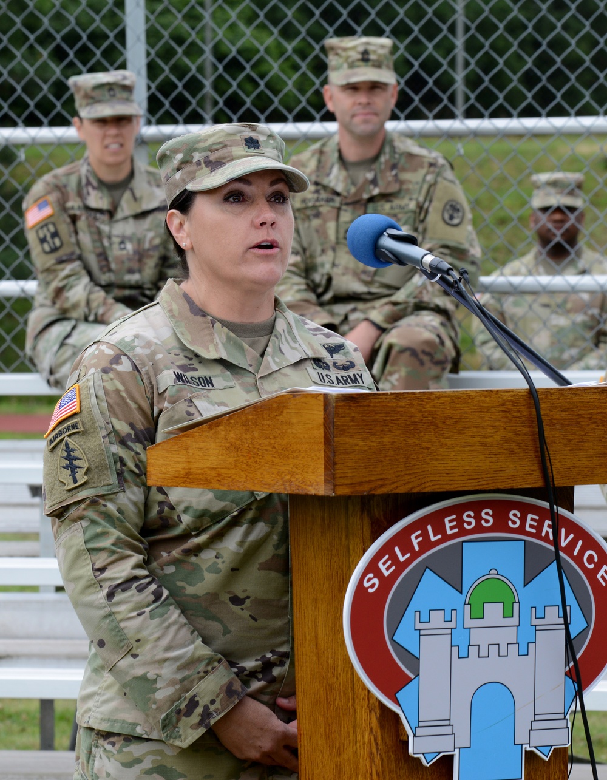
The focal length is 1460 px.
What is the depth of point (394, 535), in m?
1.883
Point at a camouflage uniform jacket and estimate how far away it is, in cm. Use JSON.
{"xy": [175, 542], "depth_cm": 226.4}
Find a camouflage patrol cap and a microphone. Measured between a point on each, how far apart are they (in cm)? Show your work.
Camouflage patrol cap: at (223, 158), depth ≈ 232.2 cm
Microphone: at (390, 246), depth ≈ 213.6 cm
Gap across the image ≈ 30.0 cm
Depth gap = 232.2 - 213.6 = 18.6 cm
Distance = √(gap across the image² + depth gap²) = √(30.0² + 18.6²) = 35.3 cm
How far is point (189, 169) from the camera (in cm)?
234.4
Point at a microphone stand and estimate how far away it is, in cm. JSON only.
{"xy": [502, 329], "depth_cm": 207.3}
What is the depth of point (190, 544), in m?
2.233
